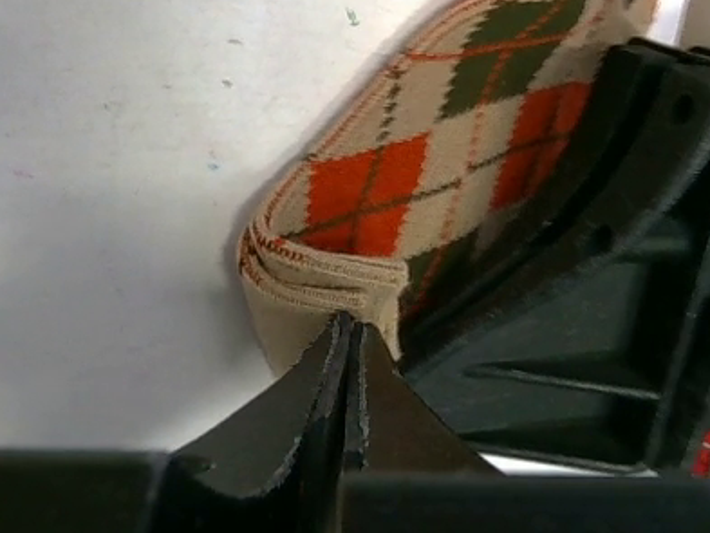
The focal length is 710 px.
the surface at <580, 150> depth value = 178 mm
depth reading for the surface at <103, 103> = 129 mm
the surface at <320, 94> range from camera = 161 mm
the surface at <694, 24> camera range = 185 mm
